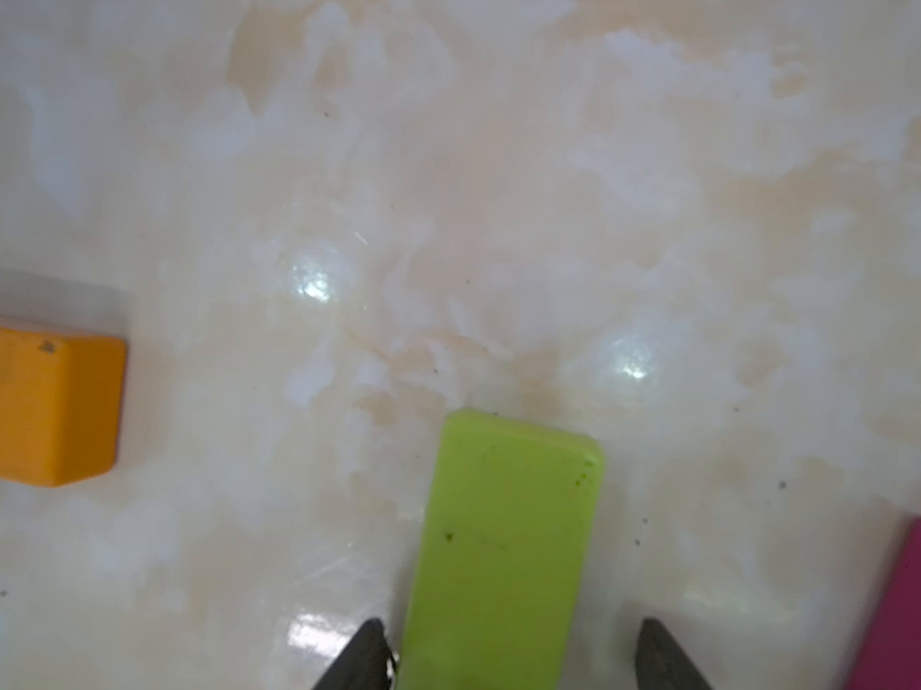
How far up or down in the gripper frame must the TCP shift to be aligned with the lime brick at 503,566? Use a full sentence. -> In end-effector coordinates, the vertical delta from the gripper's pointing axis to the lime brick at 503,566 is 2.8 centimeters up.
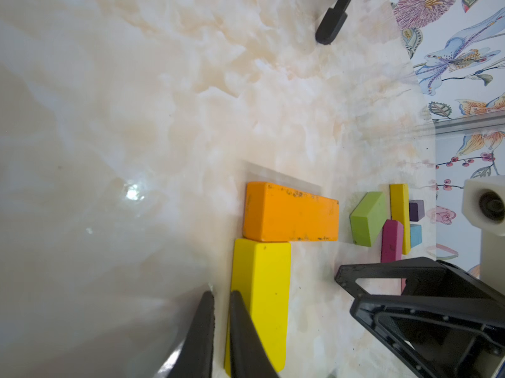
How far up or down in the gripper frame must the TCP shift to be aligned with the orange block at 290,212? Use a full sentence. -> In end-effector coordinates, the vertical delta from the gripper's pointing axis to the orange block at 290,212 is 2.2 centimeters up.
